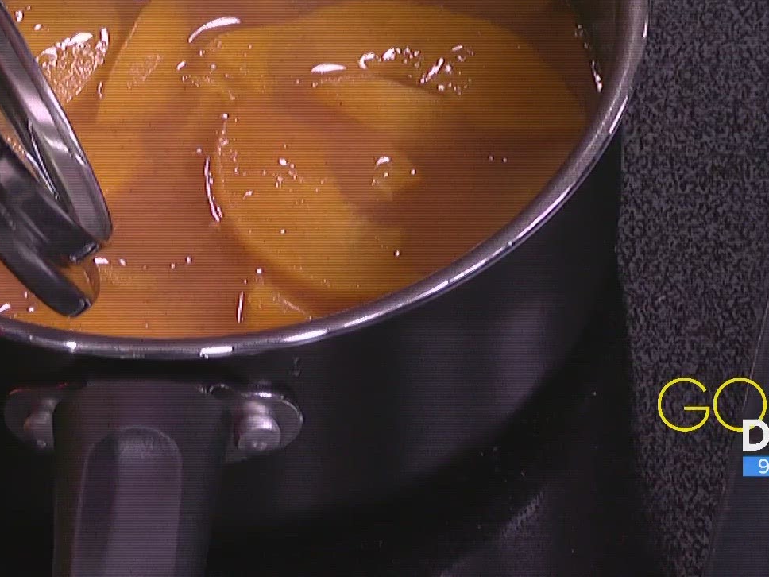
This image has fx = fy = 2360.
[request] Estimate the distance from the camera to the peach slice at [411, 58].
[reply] 17.7 in
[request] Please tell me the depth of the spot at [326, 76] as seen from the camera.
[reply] 17.7 in
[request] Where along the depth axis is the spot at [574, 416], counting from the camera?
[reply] 16.5 in
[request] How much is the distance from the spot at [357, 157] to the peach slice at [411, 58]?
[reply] 1.1 in
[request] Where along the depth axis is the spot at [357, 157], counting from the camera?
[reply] 17.1 in
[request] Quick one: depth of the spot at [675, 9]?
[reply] 18.4 in
